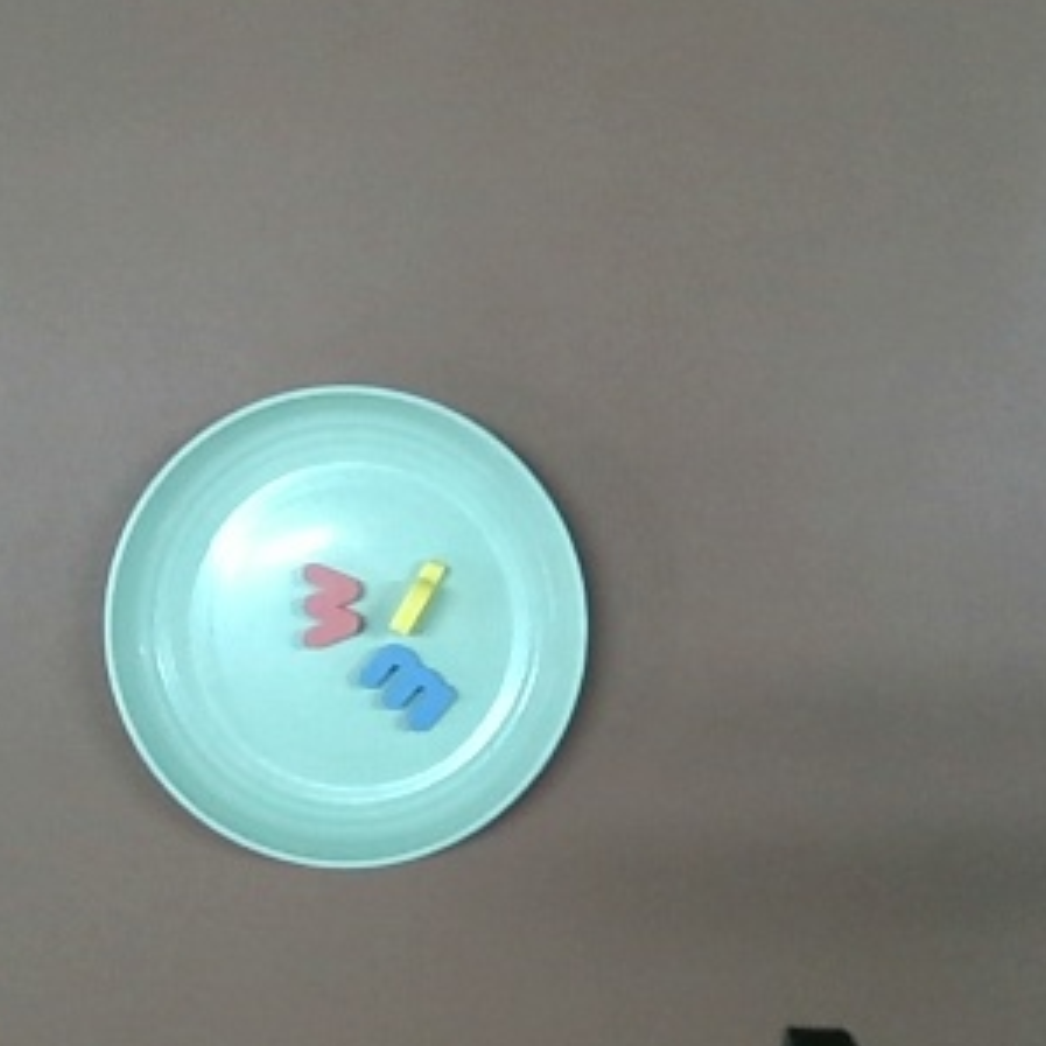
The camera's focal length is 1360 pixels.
Looking at the picture, what's the actual width of the green plate? [mm] Digits only.
199

Estimate depth: the green plate. [mm] Digits only.
579

